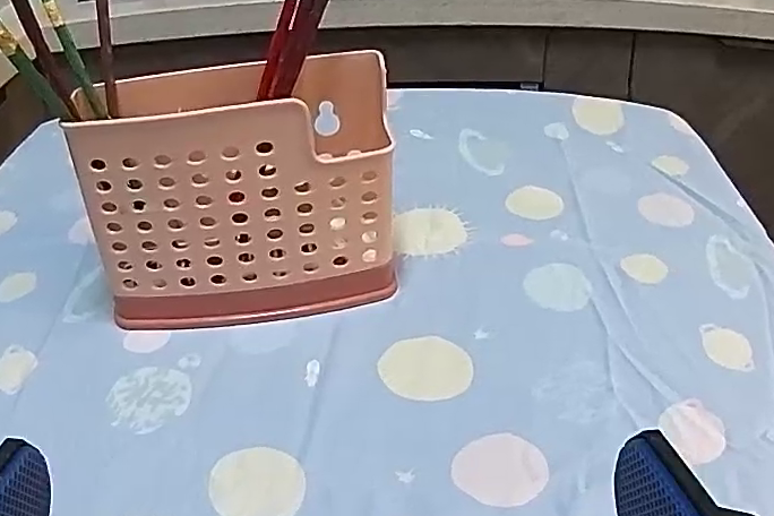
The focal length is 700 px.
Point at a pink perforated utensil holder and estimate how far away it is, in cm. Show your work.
Position in the image: (226, 207)
Edges: (87, 211), (390, 176)
Apparent span = √((390 − 87)² + (211 − 176)²) = 305 px
Physical span ≈ 16.6 cm
Distance = focal length × physical span ÷ apparent span = 700 × 16.6 ÷ 305 = 38.1 cm
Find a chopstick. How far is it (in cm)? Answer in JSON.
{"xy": [44, 94], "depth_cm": 33.9}
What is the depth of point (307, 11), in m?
0.365
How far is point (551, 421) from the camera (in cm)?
35.6
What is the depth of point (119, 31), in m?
0.861
